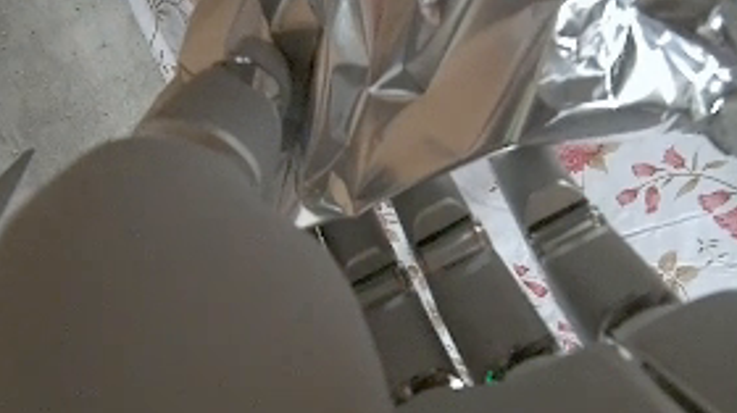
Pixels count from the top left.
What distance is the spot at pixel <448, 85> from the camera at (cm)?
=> 10.9 cm
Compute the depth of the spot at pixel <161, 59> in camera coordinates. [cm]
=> 87.8 cm
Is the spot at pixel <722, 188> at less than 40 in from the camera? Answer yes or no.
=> yes
